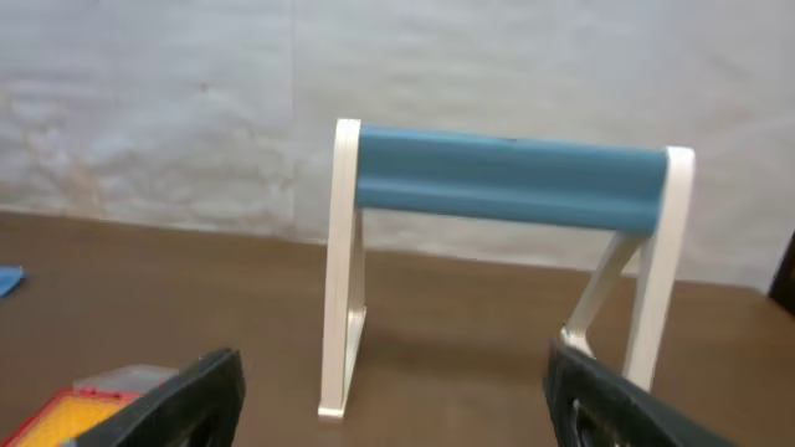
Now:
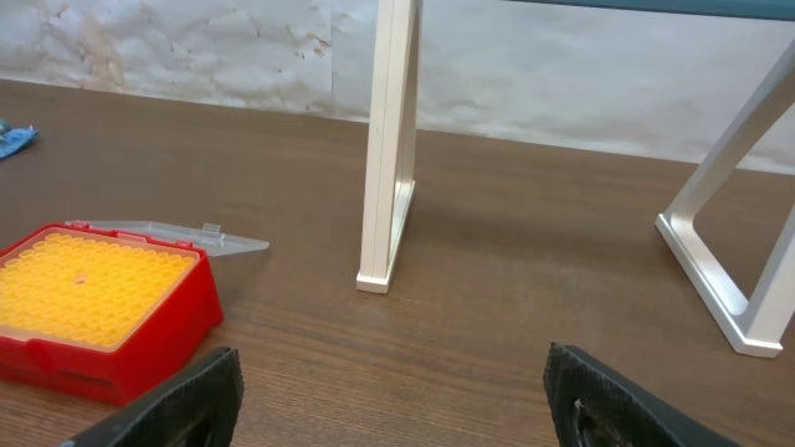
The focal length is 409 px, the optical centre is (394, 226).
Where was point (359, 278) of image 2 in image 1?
[320, 411]
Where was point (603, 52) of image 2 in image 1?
hidden
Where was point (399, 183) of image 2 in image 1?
[352, 315]
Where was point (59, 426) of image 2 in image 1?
out of view
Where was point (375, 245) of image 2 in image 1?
[332, 383]
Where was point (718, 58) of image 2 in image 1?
hidden
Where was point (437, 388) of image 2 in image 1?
out of view
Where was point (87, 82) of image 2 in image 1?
[68, 209]
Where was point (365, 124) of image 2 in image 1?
[323, 249]
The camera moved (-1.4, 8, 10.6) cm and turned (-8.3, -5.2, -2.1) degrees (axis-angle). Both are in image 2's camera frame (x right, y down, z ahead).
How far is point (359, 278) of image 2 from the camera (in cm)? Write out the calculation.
In image 1: (320, 411)
Lens distortion: small
Without the rotation = (320, 411) rotated by (8.3, 5.2, 2.1) degrees = (355, 340)
Parallax in y = 340 - 278 = 62 px
Pixels from centre = 340 - 226 = 114 px
Depth = (focal length · move down - pixels from centre · move ahead) / parallax = (409 · 8 - 114 · 10.6) / 62 = (3272 - 1208.4) / 62 = 2063.6 / 62 = 33.3 cm
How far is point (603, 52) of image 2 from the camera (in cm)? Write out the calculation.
In image 1: hidden, so can't triangulate
Depth by eye ≈ 52.1 cm
